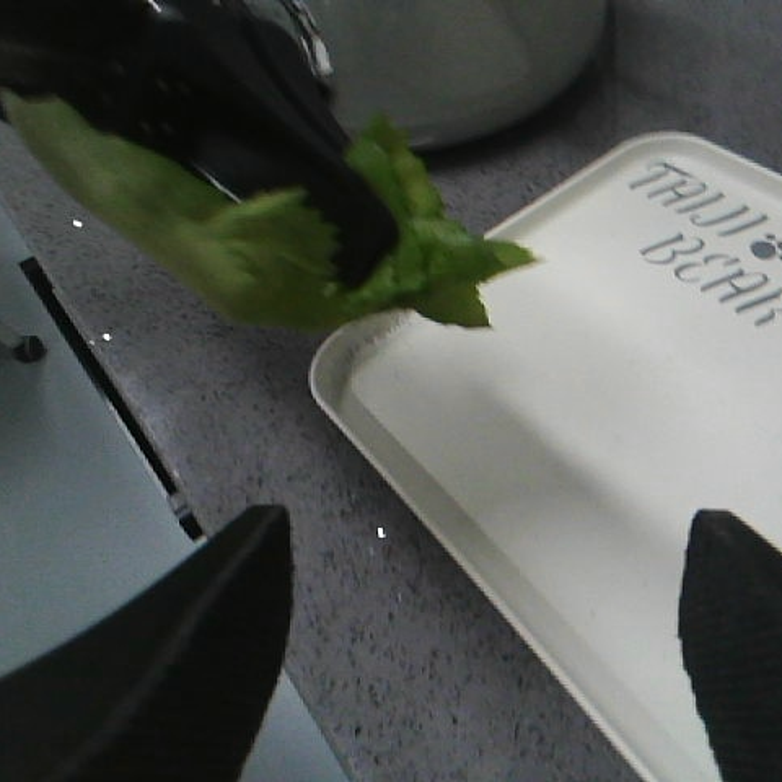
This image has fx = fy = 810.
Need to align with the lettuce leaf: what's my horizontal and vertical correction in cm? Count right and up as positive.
-5.9, 2.3
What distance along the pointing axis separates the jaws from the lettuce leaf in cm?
10.1
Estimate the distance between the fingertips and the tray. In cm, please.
28.3
